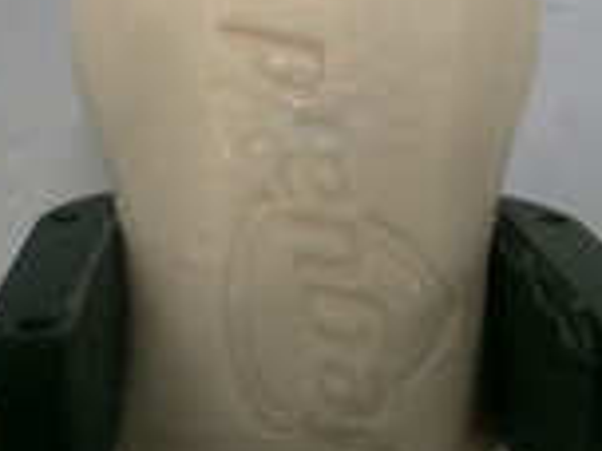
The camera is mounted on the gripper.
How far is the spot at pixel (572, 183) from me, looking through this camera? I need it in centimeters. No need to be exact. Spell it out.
thirteen centimetres

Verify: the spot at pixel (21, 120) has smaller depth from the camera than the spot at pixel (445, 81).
no

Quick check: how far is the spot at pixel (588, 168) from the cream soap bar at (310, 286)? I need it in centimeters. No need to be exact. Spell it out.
six centimetres

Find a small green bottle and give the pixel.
not visible

